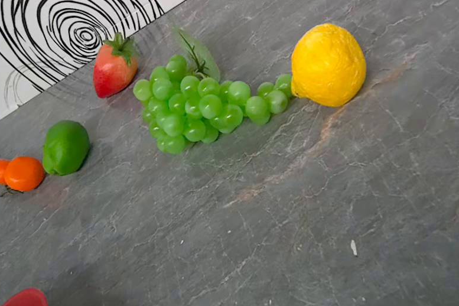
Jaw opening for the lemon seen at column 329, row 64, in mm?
The lemon seen at column 329, row 64: about 53 mm.

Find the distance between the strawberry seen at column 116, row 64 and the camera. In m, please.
0.491 m.

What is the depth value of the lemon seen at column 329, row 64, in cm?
Around 27.5 cm.

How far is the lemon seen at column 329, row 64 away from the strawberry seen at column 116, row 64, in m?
0.307 m or so.

